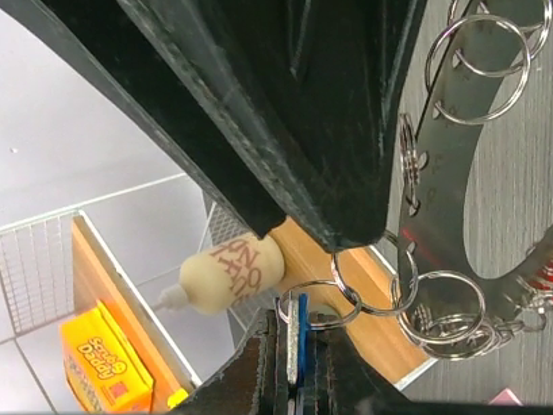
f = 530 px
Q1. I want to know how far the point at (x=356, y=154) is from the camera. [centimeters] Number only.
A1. 9.7

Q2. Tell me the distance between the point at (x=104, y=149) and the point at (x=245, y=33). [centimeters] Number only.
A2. 71.5

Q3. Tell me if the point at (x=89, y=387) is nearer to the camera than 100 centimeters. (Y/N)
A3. Y

